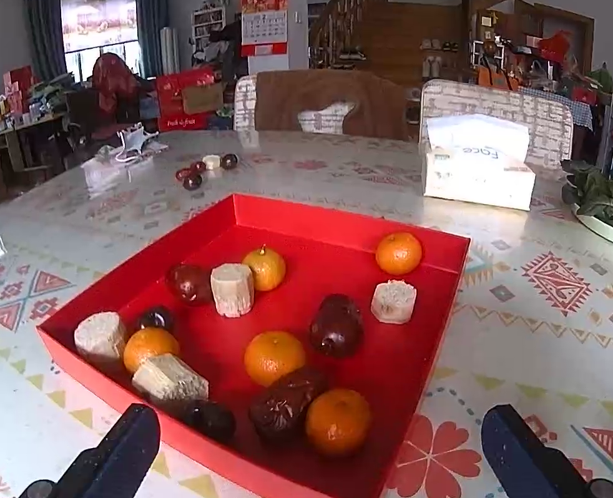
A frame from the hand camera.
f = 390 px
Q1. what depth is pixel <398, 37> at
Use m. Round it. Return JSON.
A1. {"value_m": 3.61}

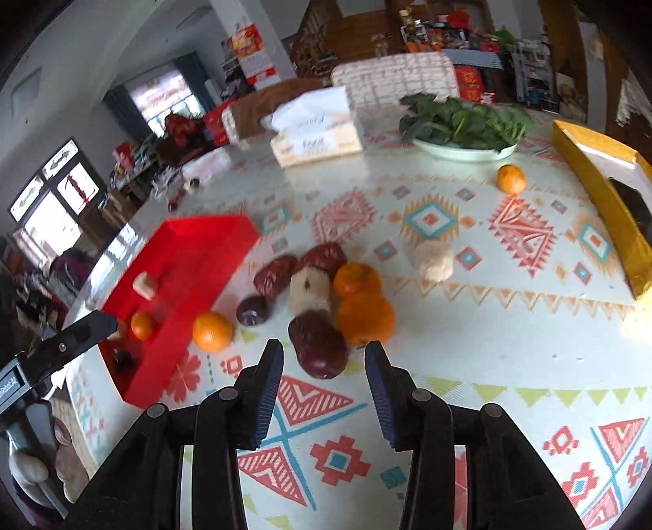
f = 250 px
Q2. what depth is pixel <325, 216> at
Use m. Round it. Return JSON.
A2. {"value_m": 0.27}

